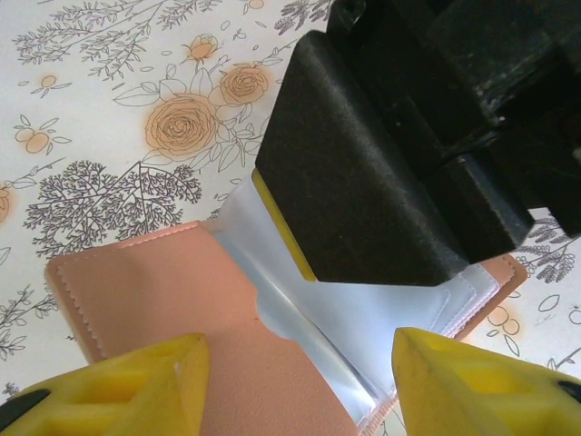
The spot at x=56, y=55 appears at a camera distance of 21.1 cm.
The range from the camera to the spot at x=8, y=222 is 17.1 cm.
The range from the camera to the spot at x=119, y=372 is 7.2 cm.
The estimated distance from the spot at x=8, y=222 to the spot at x=119, y=372 is 14.6 cm.
